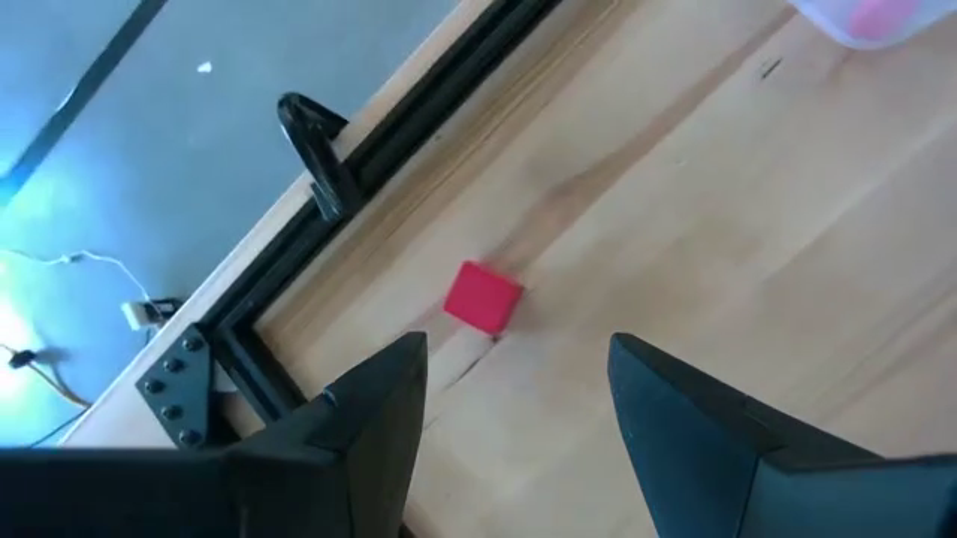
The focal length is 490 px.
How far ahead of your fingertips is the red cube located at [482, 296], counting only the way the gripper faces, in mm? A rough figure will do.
around 131 mm
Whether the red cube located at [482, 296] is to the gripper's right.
no
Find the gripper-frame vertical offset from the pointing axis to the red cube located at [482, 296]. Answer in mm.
down by 40 mm
